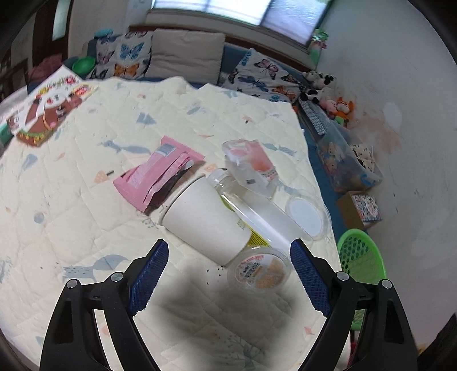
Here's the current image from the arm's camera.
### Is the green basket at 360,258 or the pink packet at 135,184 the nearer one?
pink packet

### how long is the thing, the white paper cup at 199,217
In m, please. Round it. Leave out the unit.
0.08

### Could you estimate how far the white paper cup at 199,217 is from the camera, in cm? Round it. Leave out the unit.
17

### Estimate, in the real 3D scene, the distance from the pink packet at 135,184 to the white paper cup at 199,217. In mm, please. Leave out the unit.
96

